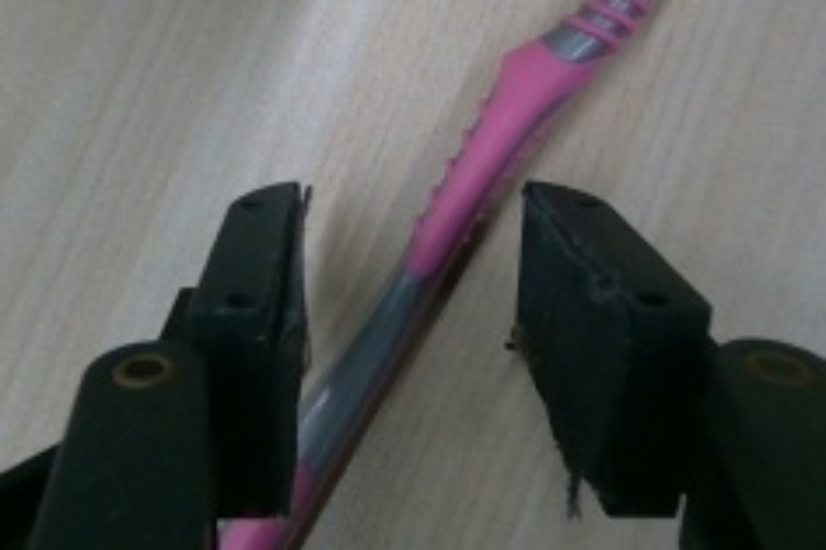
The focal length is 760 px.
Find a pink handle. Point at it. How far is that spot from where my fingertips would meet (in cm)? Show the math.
Where the fingertips would meet: pixel (418, 239), depth ≈ 11.4 cm
Pink handle: pixel (540, 75), depth ≈ 11.4 cm
Ahead = object depth - fingertip depth = 11.4 - 11.4 = 0.0 cm
Right of the fingertips ≈ 1.8 cm
Down from the fingertips ≈ -2.5 cm
Straight-line distance = √(ahead² + right² + down²) = √(0.0² + 1.8² + (-2.5)²) = 3.1 cm
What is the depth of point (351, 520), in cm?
11.8
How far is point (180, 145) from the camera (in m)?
0.13
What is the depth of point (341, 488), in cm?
11.8
